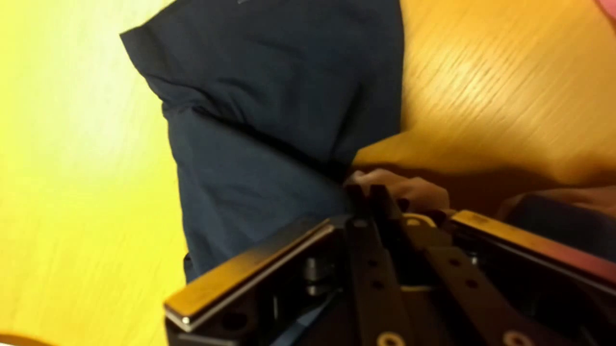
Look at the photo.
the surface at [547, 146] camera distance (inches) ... 8.1
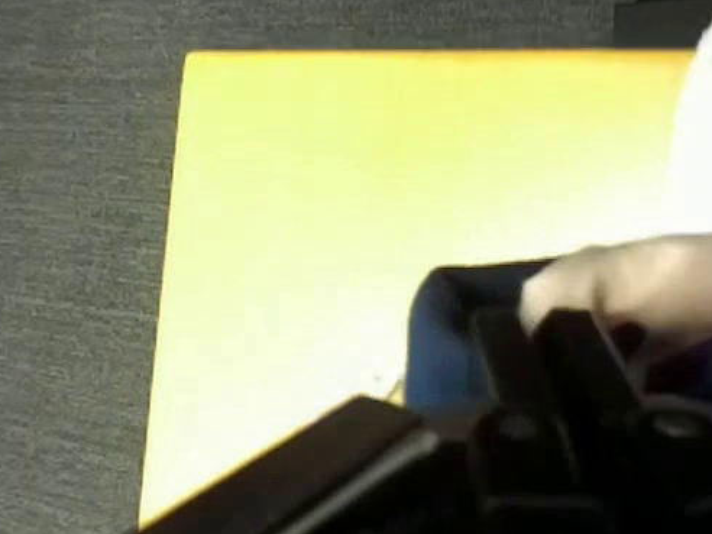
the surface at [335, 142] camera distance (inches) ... 13.9
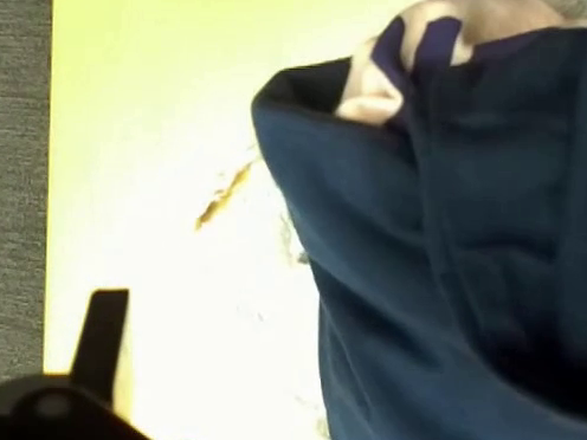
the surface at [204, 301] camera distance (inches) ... 14.9
